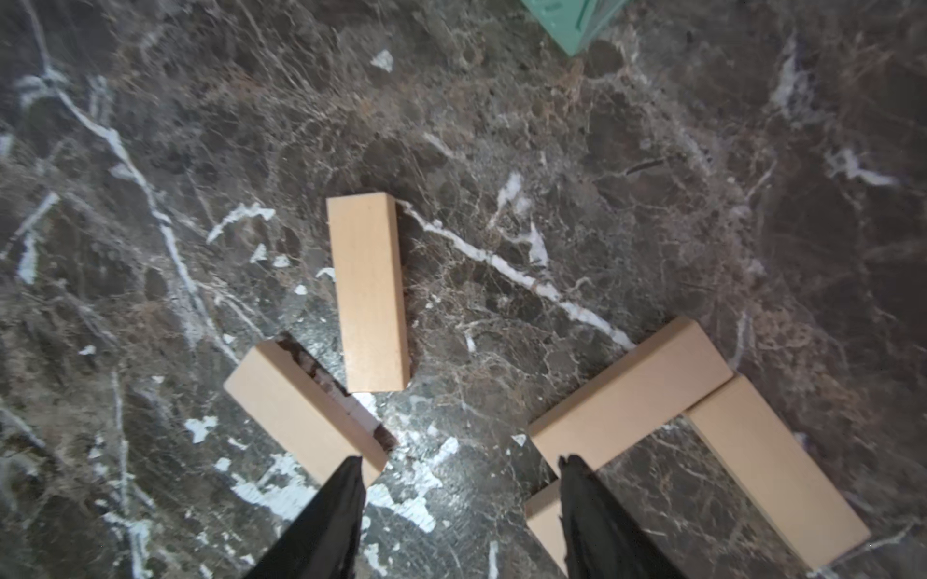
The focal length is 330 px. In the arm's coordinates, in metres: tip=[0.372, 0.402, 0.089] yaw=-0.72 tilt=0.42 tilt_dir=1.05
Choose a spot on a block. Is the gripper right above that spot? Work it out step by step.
Block: at (362, 215)
Spot straight below the gripper: (475, 386)
Error right in the picture ≈ -0.053 m
Error up in the picture ≈ 0.080 m
Picture right, in the arm's axes = (cos(yaw), sin(yaw)) = (cos(-0.72), sin(-0.72)) = (0.752, -0.659)
Picture up, in the arm's axes = (-sin(yaw), cos(yaw)) = (0.659, 0.752)
Move = error right × picture right + error up × picture up = -0.053 × (0.752, -0.659) + 0.080 × (0.659, 0.752) = (0.013, 0.095) m
Target = tip + move = (0.372, 0.402) + (0.013, 0.095) = (0.385, 0.497) m
Length of the move = √(0.013² + 0.095²) = 0.096 m
Lined up (within 0.02 m)? 0.096 ≥ 0.02, so no
